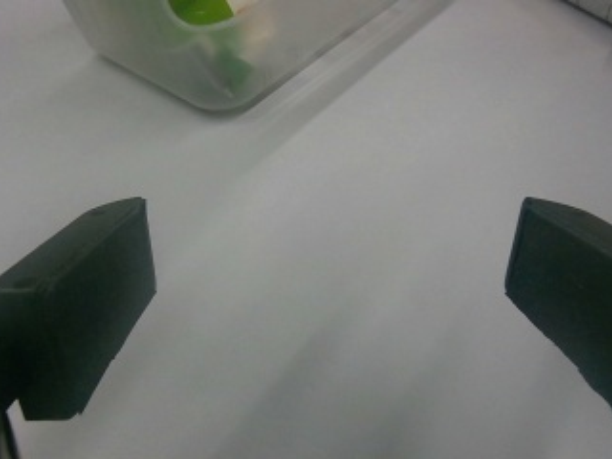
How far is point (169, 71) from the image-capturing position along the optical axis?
0.673 feet

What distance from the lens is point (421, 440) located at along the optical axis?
4.71 inches

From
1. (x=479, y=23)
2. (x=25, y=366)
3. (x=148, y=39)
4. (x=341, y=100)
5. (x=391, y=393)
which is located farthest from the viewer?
(x=479, y=23)

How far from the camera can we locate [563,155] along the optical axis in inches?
7.43

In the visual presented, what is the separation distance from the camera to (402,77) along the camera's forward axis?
0.229 meters

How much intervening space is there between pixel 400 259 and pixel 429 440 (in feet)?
0.207

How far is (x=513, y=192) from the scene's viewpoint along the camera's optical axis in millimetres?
177

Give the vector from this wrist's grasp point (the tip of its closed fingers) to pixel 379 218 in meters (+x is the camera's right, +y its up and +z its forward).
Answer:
(0.020, 0.011, 0.058)

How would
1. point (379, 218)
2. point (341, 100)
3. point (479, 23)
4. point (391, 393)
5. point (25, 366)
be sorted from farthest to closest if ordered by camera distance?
1. point (479, 23)
2. point (341, 100)
3. point (379, 218)
4. point (391, 393)
5. point (25, 366)

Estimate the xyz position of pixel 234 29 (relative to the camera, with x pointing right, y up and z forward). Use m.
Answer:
(-0.031, 0.088, 0.180)

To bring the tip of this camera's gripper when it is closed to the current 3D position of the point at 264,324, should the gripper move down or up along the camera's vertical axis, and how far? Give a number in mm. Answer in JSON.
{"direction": "down", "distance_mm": 26}

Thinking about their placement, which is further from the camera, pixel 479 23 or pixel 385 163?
pixel 479 23

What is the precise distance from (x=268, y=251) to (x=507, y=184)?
0.107 m

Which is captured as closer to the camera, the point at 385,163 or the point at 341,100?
the point at 385,163

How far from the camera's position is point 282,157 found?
7.66 inches

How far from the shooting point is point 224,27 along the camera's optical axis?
0.177m

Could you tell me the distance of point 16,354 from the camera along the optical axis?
0.064 metres

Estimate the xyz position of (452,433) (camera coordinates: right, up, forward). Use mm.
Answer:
(43, -60, 121)

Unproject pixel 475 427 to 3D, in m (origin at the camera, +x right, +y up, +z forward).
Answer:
(0.050, -0.058, 0.121)

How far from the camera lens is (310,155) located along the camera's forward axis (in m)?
0.194

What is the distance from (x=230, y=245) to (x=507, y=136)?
14.0 centimetres

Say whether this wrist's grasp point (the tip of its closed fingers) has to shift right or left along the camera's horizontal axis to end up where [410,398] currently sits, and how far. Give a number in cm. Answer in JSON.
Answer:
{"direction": "right", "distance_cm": 2.2}

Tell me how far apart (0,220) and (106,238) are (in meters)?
0.140

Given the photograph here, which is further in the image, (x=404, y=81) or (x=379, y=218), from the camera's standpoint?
(x=404, y=81)

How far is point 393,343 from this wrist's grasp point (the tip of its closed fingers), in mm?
45

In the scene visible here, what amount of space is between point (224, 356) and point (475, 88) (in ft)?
0.612

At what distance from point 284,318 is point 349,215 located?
0.173 feet
